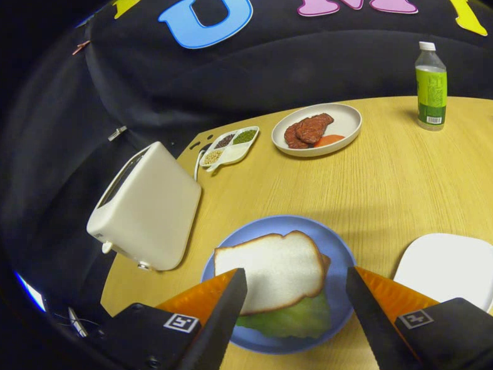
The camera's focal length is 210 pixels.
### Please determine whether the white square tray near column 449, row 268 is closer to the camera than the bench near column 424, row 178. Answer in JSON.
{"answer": true}

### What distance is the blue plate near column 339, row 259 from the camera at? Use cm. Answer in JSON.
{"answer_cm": 19.9}

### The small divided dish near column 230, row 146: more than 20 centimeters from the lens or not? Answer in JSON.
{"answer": true}

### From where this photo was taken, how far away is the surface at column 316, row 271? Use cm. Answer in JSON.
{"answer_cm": 18.9}

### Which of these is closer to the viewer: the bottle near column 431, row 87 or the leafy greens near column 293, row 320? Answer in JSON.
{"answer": "leafy greens"}

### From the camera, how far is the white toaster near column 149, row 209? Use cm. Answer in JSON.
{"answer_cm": 29.2}

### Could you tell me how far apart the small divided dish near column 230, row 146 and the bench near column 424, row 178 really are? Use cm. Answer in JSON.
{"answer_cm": 44.4}

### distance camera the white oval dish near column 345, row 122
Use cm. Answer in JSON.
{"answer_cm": 40.3}

